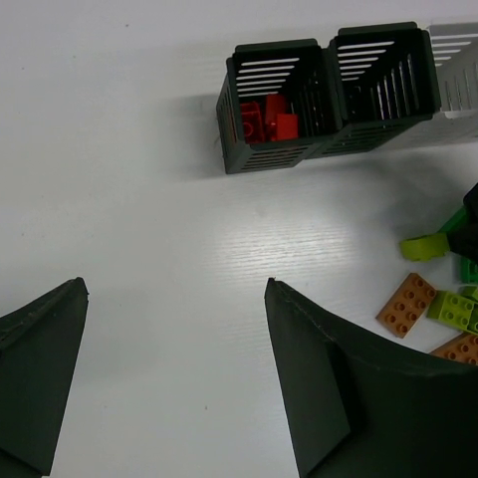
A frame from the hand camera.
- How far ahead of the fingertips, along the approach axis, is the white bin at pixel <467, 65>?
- 290 mm
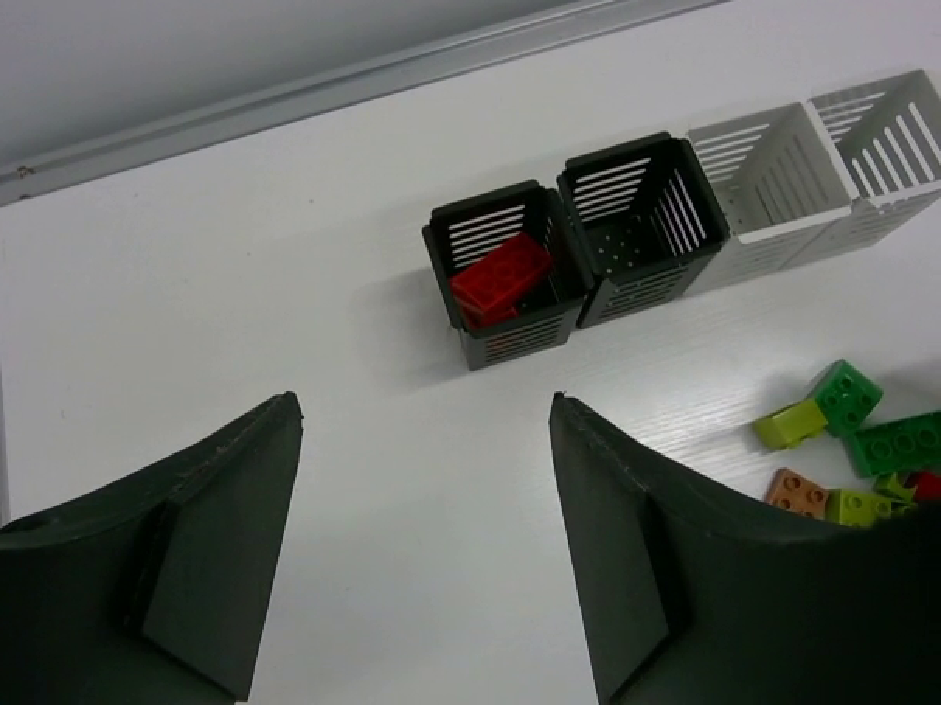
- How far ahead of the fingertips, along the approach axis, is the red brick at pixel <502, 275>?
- 206 mm
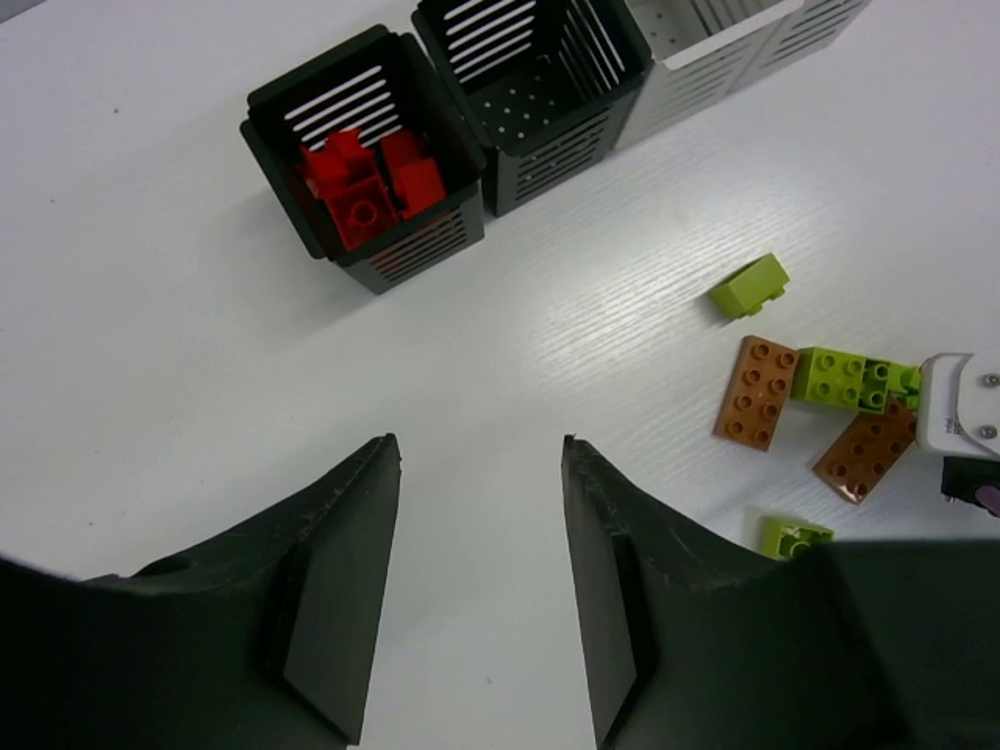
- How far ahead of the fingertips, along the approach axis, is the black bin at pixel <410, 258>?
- 171 mm
